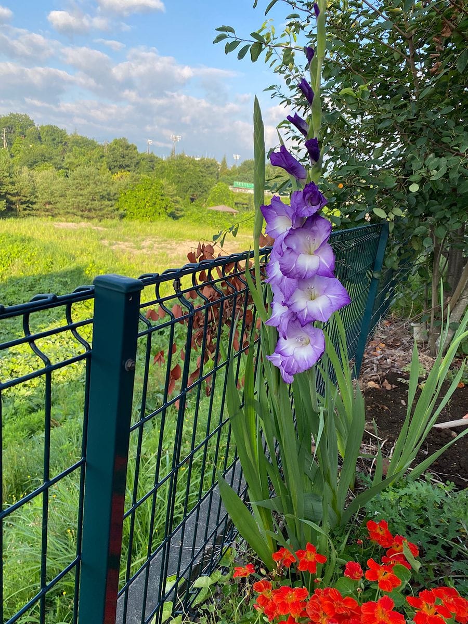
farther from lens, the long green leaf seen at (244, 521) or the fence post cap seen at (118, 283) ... The long green leaf.
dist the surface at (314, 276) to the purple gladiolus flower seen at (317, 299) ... 38 mm.
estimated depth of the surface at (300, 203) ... 865 mm.
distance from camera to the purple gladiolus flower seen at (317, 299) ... 907 mm.
